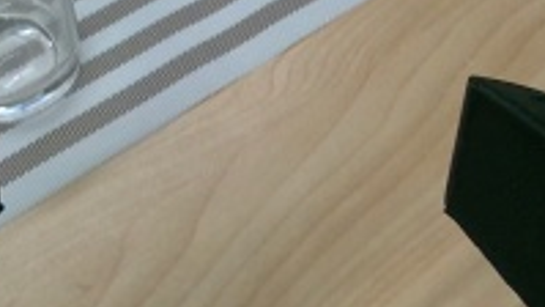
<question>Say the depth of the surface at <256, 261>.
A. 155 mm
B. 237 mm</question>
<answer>B</answer>
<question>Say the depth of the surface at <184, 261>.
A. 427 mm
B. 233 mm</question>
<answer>B</answer>
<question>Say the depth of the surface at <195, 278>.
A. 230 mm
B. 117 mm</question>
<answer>A</answer>
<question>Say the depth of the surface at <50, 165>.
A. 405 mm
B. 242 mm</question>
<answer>B</answer>
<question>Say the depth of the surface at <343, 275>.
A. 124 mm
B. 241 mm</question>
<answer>B</answer>
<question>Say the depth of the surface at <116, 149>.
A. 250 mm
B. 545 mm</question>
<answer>A</answer>
